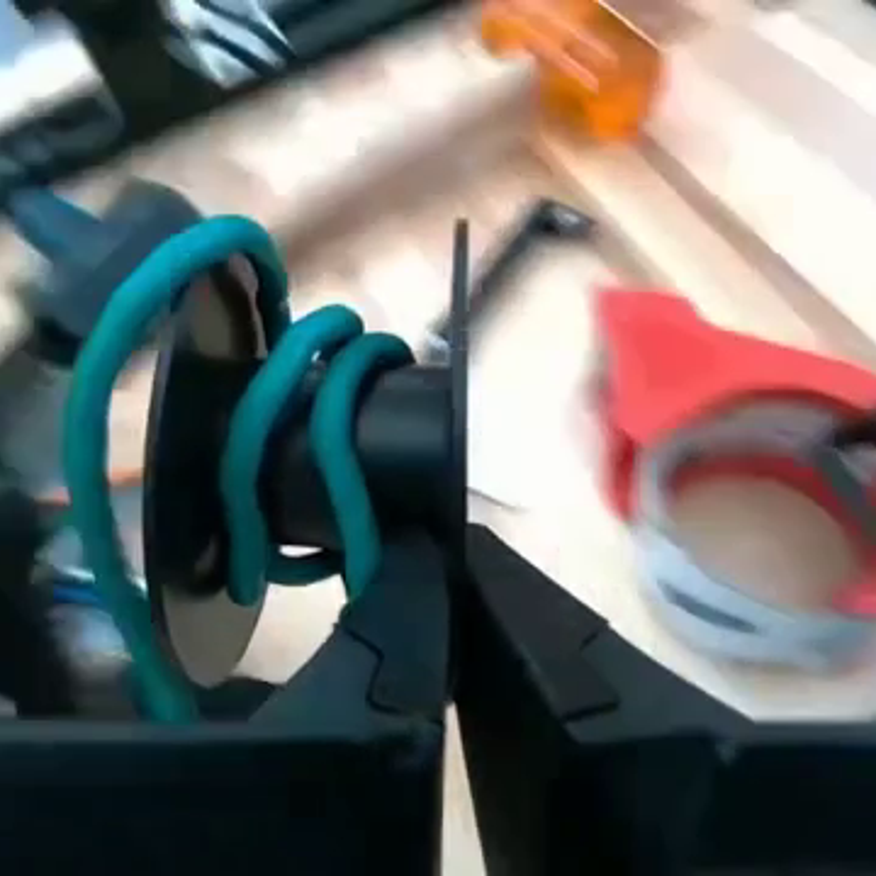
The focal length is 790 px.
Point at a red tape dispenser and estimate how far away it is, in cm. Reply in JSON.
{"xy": [723, 402], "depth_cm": 24.7}
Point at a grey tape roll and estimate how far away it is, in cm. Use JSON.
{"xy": [731, 624], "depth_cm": 23.0}
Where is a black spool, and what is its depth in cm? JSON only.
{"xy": [410, 414], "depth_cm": 10.8}
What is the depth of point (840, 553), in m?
0.27
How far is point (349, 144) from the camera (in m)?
0.46
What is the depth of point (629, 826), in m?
0.05
